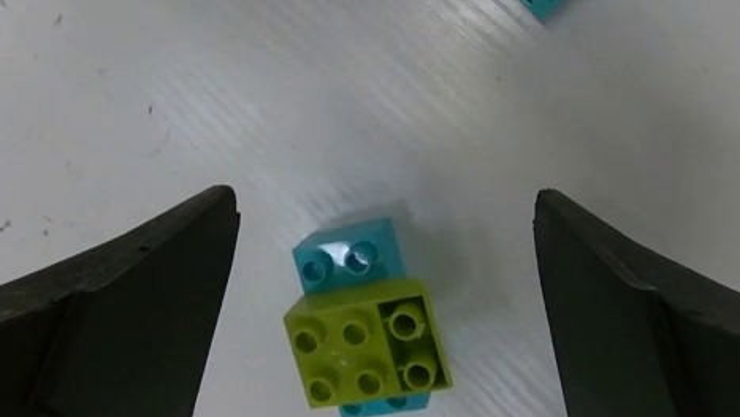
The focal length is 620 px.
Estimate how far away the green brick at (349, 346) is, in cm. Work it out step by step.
Real size ≈ 4.4 cm
Opposite edges: (296, 357), (436, 330)
Size in pixels = √((436 − 296)² + (357 − 330)²) = 143 px
Distance from the camera = focal length × real size / size in pixels = 620 × 4.4 / 143 = 19.1 cm
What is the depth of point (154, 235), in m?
0.11
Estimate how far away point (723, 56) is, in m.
0.19
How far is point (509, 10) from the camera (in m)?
0.20
